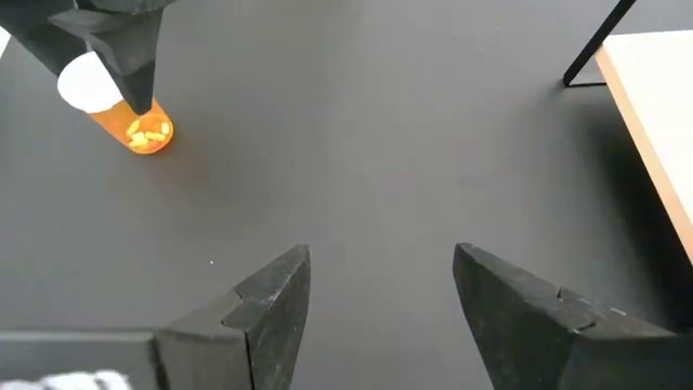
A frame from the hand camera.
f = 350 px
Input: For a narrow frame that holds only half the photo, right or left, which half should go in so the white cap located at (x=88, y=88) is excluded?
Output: Right.
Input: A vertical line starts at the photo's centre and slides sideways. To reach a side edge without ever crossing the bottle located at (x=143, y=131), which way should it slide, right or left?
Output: Right.
